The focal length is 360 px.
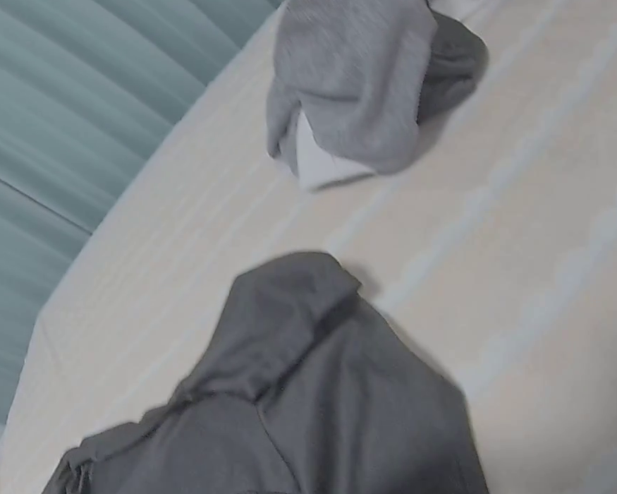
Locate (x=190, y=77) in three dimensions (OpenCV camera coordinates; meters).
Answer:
(-0.412, -0.655, 1.299)

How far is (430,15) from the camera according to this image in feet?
0.916

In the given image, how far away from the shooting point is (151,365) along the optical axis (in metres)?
0.376

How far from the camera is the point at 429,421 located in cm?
16.6

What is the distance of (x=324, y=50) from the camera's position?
30.4cm

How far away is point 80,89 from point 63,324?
901mm

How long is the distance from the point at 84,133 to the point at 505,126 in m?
1.425

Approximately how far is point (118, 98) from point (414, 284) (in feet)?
4.535

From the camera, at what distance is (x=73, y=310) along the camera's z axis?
2.526 ft

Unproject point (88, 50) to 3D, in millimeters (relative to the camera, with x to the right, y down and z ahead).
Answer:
(-736, -748, 1105)

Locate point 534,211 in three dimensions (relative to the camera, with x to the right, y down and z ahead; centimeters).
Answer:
(13.3, -2.4, 20.8)

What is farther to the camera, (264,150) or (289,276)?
(264,150)

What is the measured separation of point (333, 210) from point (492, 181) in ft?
0.438

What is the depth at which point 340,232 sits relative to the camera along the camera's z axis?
0.305 m

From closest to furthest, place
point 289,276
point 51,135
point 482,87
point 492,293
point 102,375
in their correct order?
point 492,293
point 289,276
point 482,87
point 102,375
point 51,135

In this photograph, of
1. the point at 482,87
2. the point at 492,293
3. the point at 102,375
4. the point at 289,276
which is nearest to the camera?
the point at 492,293

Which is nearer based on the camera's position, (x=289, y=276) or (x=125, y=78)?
(x=289, y=276)

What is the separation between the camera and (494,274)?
0.667ft

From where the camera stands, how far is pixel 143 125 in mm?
1307

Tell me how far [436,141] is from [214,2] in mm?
1294

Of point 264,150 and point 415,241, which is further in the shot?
point 264,150

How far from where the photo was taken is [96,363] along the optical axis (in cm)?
48.8

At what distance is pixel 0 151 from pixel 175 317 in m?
1.331
